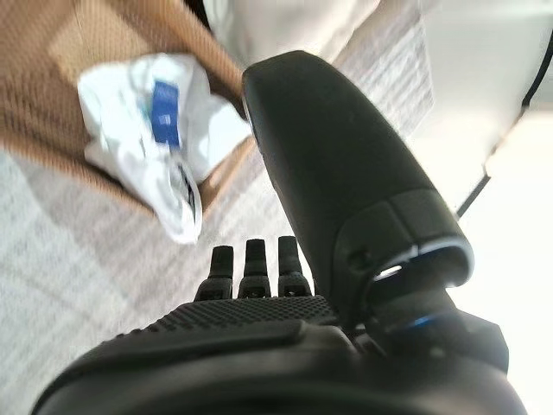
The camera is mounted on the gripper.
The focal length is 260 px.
### Report the depth value at pixel (167,187). (in mm)
526 mm

### Checking: how far is pixel (200,92) from my camera right now (mm)?
543 mm

### Pixel (167,187) to pixel (200,92), how far (mm)?
205 mm

